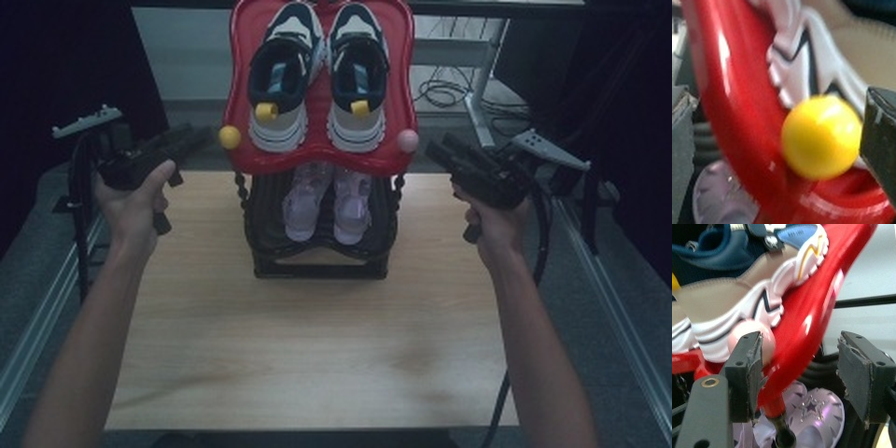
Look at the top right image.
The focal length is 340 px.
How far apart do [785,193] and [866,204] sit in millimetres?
43

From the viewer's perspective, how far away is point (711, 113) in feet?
0.507

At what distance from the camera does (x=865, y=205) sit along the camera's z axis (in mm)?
161

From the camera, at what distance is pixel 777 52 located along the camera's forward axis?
0.192 m

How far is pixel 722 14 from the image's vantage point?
0.180 metres

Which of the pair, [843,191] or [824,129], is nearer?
[824,129]

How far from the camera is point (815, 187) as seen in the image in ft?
0.504

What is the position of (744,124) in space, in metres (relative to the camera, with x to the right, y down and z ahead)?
(-0.017, 0.006, 0.148)

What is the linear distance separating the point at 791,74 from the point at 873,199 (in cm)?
7.4

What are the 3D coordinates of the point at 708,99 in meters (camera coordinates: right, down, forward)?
(-0.035, -0.006, 0.156)

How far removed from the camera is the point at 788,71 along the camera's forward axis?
7.13 inches

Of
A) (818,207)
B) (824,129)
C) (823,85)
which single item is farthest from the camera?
(823,85)

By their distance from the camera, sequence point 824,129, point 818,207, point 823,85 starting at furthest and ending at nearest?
point 823,85
point 818,207
point 824,129

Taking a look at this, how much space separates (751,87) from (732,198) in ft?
0.583

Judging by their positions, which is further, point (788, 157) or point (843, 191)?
point (843, 191)

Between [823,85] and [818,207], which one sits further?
[823,85]

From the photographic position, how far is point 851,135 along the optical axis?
13.1cm

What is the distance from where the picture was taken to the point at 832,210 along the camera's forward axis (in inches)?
5.94

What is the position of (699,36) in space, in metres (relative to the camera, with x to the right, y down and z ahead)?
(-0.043, -0.038, 0.168)

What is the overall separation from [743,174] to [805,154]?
34mm

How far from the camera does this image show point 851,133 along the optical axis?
0.429 feet

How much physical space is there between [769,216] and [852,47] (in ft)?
0.288

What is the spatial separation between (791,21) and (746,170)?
0.291ft
